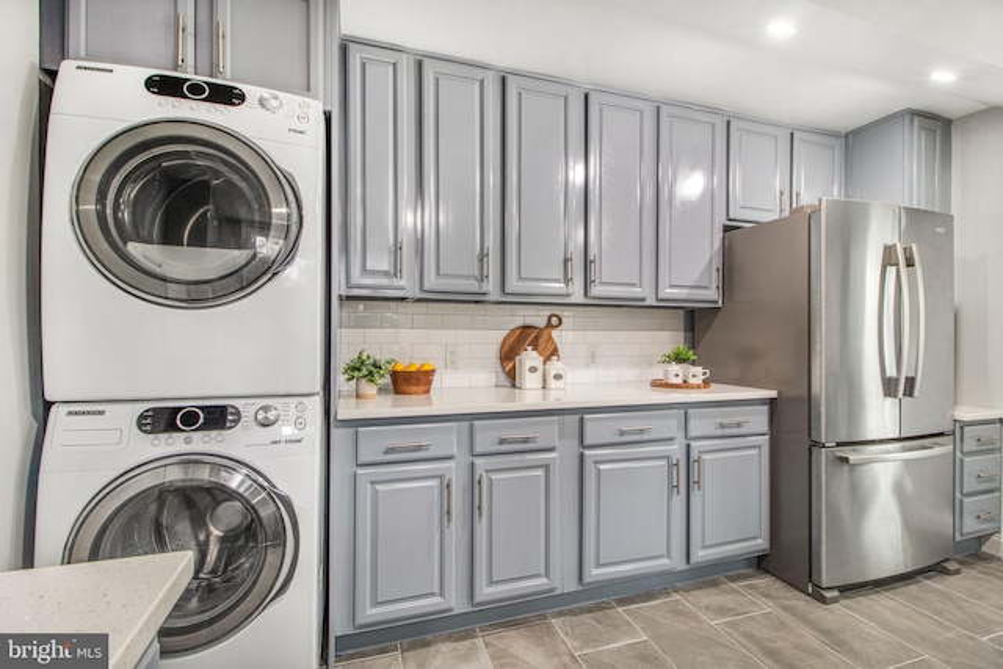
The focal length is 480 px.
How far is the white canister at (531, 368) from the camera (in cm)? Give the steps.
Opposite edges: (529, 345), (529, 390)
Physical span: about 23.0 cm
Apparent span = 390 - 345 = 45 px
Depth = focal length * physical span / apparent span = 480 * 23.0 / 45 = 245.3 cm
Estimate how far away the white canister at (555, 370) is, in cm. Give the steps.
Opposite edges: (555, 355), (555, 390)
Physical span: about 18.0 cm
Apparent span = 390 - 355 = 35 px
Depth = focal length * physical span / apparent span = 480 * 18.0 / 35 = 246.9 cm
